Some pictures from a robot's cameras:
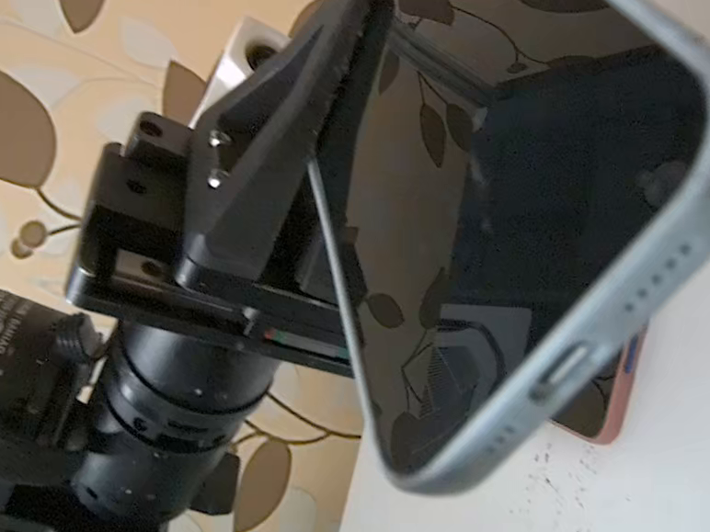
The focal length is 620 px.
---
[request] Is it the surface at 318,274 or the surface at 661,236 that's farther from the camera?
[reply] Between the surface at 318,274 and the surface at 661,236, the one lying at greater depth is the surface at 318,274.
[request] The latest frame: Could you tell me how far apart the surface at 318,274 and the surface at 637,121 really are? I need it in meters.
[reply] The distance of the surface at 318,274 from the surface at 637,121 is about 0.114 meters.
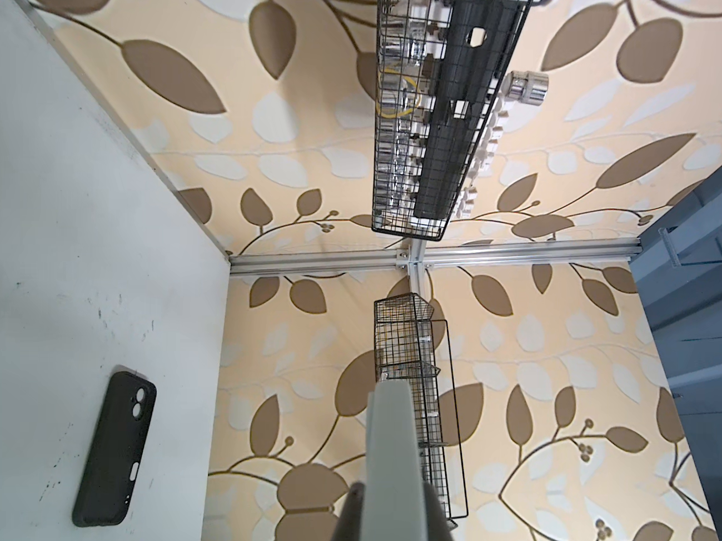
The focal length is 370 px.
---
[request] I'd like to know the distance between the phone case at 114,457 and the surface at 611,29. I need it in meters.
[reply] Measured in 3D, the distance from the phone case at 114,457 to the surface at 611,29 is 0.732 meters.
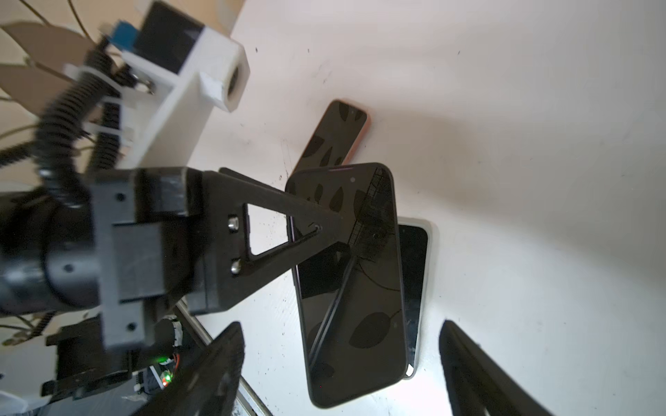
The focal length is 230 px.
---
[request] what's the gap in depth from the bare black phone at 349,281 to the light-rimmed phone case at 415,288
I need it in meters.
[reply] Relative to the camera, the light-rimmed phone case at 415,288 is deeper than the bare black phone at 349,281 by 0.091 meters.
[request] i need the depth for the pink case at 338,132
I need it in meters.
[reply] The depth at the pink case at 338,132 is 0.333 meters.
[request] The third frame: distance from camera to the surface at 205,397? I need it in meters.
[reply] Relative to the camera, the surface at 205,397 sits at a depth of 0.075 meters.
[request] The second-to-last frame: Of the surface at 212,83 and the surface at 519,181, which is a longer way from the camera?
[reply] When the surface at 212,83 and the surface at 519,181 are compared by camera distance, the farther is the surface at 519,181.
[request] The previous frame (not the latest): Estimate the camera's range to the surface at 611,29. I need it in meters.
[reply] Judging by eye, the surface at 611,29 is 0.423 meters from the camera.
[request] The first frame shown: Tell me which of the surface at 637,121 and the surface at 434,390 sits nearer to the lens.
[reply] Weighing the surface at 637,121 against the surface at 434,390 for camera distance, the nearer is the surface at 637,121.
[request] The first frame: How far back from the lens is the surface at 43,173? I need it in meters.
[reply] The surface at 43,173 appears at a camera distance of 0.710 meters.
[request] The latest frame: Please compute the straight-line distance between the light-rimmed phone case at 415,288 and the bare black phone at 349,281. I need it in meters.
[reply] The distance from the light-rimmed phone case at 415,288 to the bare black phone at 349,281 is 0.122 meters.
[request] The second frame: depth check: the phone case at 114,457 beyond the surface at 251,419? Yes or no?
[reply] No.
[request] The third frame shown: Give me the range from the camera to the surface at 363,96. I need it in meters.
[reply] The surface at 363,96 appears at a camera distance of 0.339 meters.
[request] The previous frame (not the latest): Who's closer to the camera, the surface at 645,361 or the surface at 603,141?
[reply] Of the surface at 645,361 and the surface at 603,141, nearest the camera position is the surface at 603,141.
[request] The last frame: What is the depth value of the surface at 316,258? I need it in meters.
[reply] Seen from the camera, the surface at 316,258 lies at a depth of 0.152 meters.
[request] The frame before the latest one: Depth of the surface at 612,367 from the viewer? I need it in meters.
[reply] Looking through the camera, the surface at 612,367 is about 0.748 meters away.
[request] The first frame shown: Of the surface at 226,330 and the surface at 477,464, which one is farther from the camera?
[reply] Between the surface at 226,330 and the surface at 477,464, the one that lies farther from the camera is the surface at 226,330.
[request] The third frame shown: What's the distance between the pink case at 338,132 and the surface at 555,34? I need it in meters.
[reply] The Euclidean distance from the pink case at 338,132 to the surface at 555,34 measures 0.256 meters.
